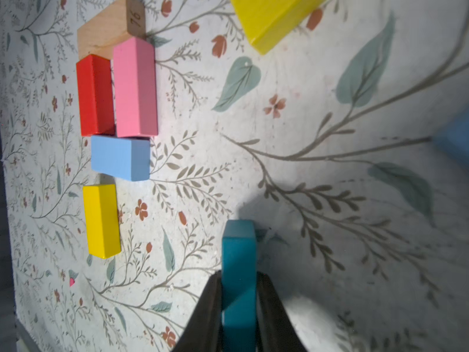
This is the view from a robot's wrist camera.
Q1. How far are the tips of the gripper jaws from the light blue block near (120, 155)? Answer in a sentence.
A1. Measured at the fingertips, my distance to the light blue block near (120, 155) is 122 mm.

Q2. Move the end effector until it points at the red block near (92, 67) — how far in each direction, sideways and vertical? Answer in a sentence.
A2. To face the red block near (92, 67) head-on, the hand should translate 124 mm to the left and 87 mm up.

Q3. To center the pink block near (133, 53) on the gripper's axis, what sideways and vertical motion is required? Answer in a sentence.
A3. The alignment correction needed for the pink block near (133, 53) in the end effector's frame is 73 mm to the left and 96 mm up.

Q4. Side of the yellow block near (100, 196) with respect to the end effector: left or right? Answer in a sentence.
A4. Relative to the gripper, the yellow block near (100, 196) is on the left.

